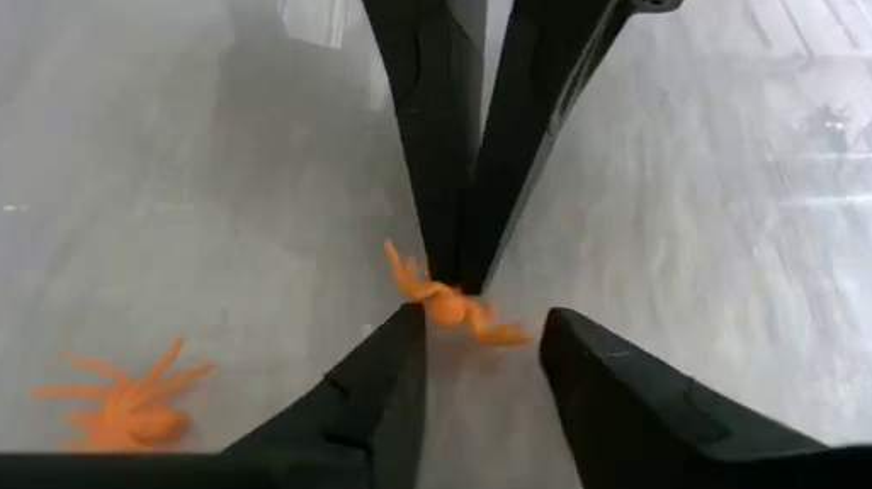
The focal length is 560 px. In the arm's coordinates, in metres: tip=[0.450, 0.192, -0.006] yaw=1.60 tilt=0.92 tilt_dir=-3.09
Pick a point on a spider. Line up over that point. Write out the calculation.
Spider: at (454, 309)
Spot straight below the gripper: (501, 342)
Error right in the image ≈ -0.010 m
Error up in the image ≈ 0.005 m
Image right, in the arm's axes = (cos(yaw), sin(yaw)) = (cos(1.60), sin(1.60)) = (-0.029, 1.000)
Image up, in the arm's axes = (-sin(yaw), cos(yaw)) = (-1.000, -0.029)
Move = error right × image right + error up × image up = -0.010 × (-0.029, 1.000) + 0.005 × (-1.000, -0.029) = (-0.005, -0.010) m
New position = tip + move = (0.450, 0.192) + (-0.005, -0.010) = (0.445, 0.182) m
Distance to move = √((-0.005)² + (-0.010)²) = 0.011 m
Lined up before moving (within 0.02 m)? 0.011 < 0.02, so yes
